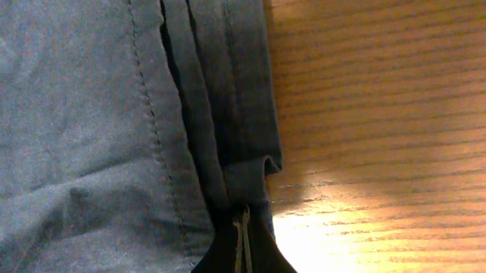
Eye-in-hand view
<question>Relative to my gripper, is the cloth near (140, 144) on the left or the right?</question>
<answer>For the cloth near (140, 144), it's left.</answer>
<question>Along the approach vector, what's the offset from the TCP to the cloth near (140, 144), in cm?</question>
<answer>Approx. 1.0 cm.</answer>
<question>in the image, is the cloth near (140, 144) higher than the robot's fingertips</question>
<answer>Yes.</answer>
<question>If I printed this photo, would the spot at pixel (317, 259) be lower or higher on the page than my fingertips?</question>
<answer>In the photo, the spot at pixel (317, 259) appears lower than the fingertips.</answer>
